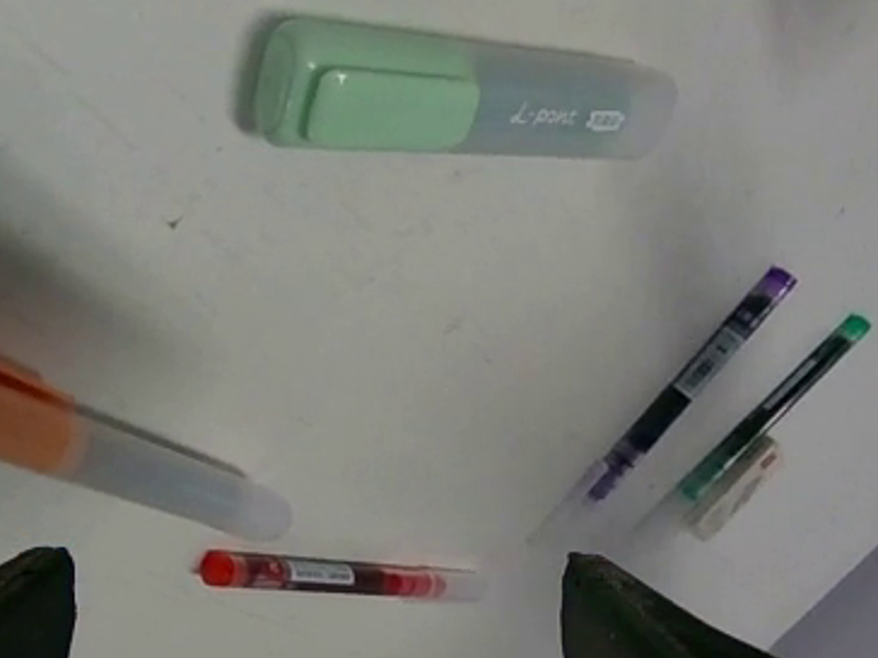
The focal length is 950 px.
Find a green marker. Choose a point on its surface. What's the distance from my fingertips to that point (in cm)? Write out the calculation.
Where the fingertips would meet: at (311, 571), depth ~ 14.9 cm
Green marker: at (855, 324), depth ~ 42.5 cm
Forward = object depth - fingertip depth = 42.5 - 14.9 = 27.6 cm
Right of the fingertips ~ 23.5 cm
Down from the fingertips ~ -8.0 cm
Total distance = sqrt(forward**2 + right**2 + down**2) = sqrt(27.6**2 + 23.5**2 + (-8.0)**2) = 37.1 cm
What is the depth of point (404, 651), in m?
0.39
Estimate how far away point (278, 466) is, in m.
0.26
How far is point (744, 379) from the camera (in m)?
0.41
